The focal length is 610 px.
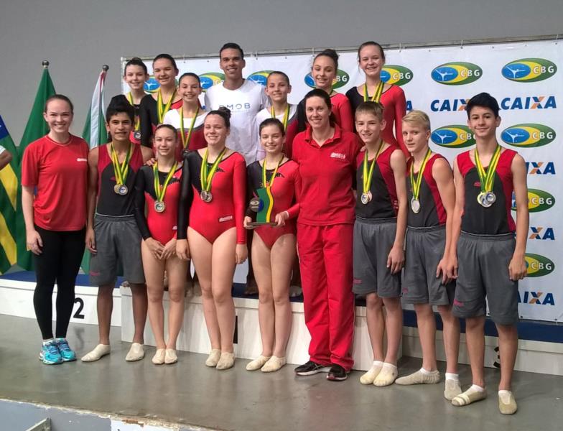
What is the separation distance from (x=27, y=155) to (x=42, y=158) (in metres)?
0.09

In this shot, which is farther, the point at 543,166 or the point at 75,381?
the point at 543,166

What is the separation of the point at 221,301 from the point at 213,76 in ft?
8.56

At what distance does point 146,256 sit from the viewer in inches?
151

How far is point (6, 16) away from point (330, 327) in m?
6.34

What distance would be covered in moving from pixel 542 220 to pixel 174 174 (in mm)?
2862

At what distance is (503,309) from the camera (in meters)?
2.97

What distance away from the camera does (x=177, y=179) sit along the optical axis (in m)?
3.79

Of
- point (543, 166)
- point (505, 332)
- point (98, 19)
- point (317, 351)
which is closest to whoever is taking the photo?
point (505, 332)

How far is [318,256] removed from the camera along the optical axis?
359 cm

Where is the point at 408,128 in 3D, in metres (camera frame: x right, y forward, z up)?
(0.69, 3.26, 0.47)

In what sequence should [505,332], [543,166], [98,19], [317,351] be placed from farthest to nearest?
[98,19] → [543,166] → [317,351] → [505,332]

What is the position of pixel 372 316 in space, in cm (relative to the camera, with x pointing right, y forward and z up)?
(53, 355, -59)

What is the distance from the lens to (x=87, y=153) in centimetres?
392

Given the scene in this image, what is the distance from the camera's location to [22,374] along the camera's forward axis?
12.2ft

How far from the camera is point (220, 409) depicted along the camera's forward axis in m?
3.12

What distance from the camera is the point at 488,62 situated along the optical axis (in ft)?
15.5

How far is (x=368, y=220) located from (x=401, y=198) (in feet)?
0.78

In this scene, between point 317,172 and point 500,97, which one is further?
point 500,97

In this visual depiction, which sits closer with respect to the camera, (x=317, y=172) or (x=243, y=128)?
(x=317, y=172)

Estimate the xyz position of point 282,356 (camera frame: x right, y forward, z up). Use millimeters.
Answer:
(7, 3807, -887)

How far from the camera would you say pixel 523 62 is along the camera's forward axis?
15.2ft

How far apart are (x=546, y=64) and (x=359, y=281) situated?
8.03 ft
